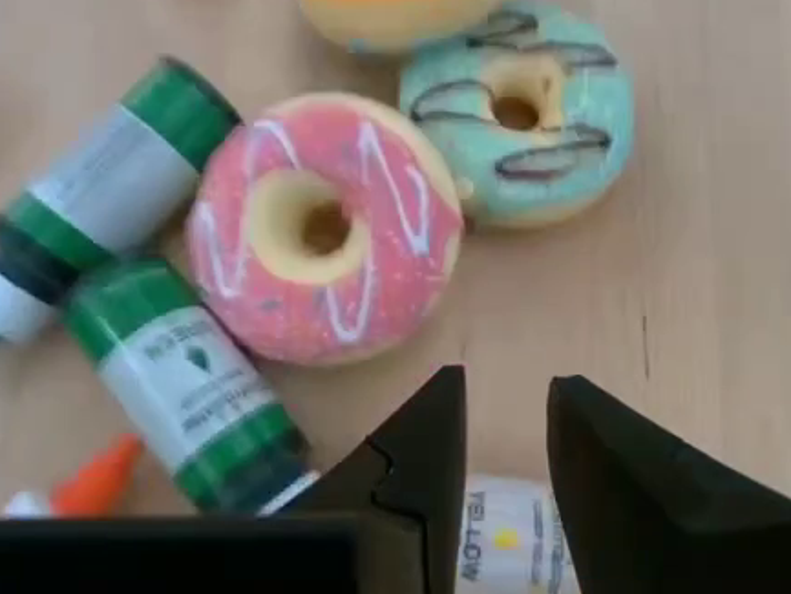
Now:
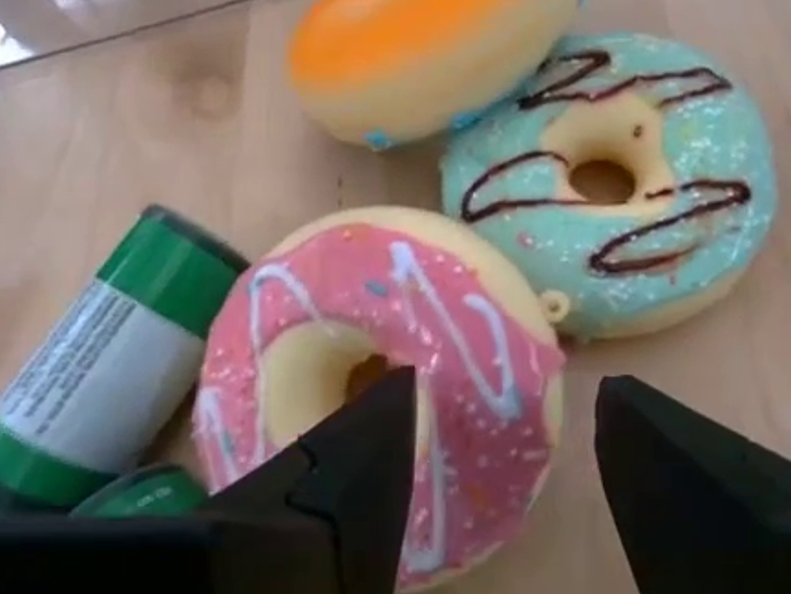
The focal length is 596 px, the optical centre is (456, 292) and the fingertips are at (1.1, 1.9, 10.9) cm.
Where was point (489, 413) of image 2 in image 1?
[407, 245]
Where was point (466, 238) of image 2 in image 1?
[413, 131]
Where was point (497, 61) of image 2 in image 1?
[457, 7]
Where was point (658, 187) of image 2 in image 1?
[551, 124]
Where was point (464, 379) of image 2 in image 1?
[395, 221]
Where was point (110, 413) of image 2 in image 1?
[124, 206]
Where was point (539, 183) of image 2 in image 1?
[470, 104]
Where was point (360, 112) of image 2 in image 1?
[349, 21]
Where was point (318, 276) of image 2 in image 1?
[302, 135]
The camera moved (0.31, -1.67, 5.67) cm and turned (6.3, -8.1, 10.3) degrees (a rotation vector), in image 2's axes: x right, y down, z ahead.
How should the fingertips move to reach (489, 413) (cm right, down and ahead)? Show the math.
Same point in image 1: (407, 245)
Lens distortion: small
Corrected for the turn = (407, 245) rotated by (-6.3, 8.1, -10.3) degrees = (489, 312)
Shift in y = 312 - 413 = -101 px
Pixels from centre = 312 - 292 = 20 px
Depth = (focal length · move down - pixels from centre · move ahead) / shift = (596 · (-1.67) - 20 · 5.67) / (-101) = (-995.32 - 113.4) / (-101) = -1108.72 / (-101) = 11.0 cm
Right of the camera = (x - centre x) · depth / focal length = (489 - 456) · 11.0 / 596 = 0.6 cm
Down from the camera = (y - centre y) · depth / focal length = (413 - 292) · 11.0 / 596 = 2.2 cm
Offset = (right, down, depth) - fingertips = (0.6, 2.2, 11.0) - (1.1, 1.9, 10.9) = (-0.5, 0.3, 0.1) cm
Would closing now pinch that exact spot? yes
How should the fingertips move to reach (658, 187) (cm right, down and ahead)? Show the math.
Same point in image 1: (551, 124)
Lens distortion: small
Corrected for the turn = (551, 124) rotated by (-6.3, 8.1, -10.3) degrees = (610, 167)
Shift in x = 610 - 658 = -48 px
Pixels from centre = 610 - 456 = 154 px
Depth = (focal length · move right - pixels from centre · move ahead) / shift = (596 · 0.31 - 154 · 5.67) / (-48) = (184.76 - 873.18) / (-48) = -688.42 / (-48) = 14.3 cm
Right of the camera = (x - centre x) · depth / focal length = (658 - 456) · 14.3 / 596 = 4.8 cm
Down from the camera = (y - centre y) · depth / focal length = (187 - 292) · 14.3 / 596 = -2.5 cm
Offset = (right, down, depth) - fingertips = (4.8, -2.5, 14.3) - (1.1, 1.9, 10.9) = (3.7, -4.4, 3.4) cm
Would closing now pinch that exact spot? no
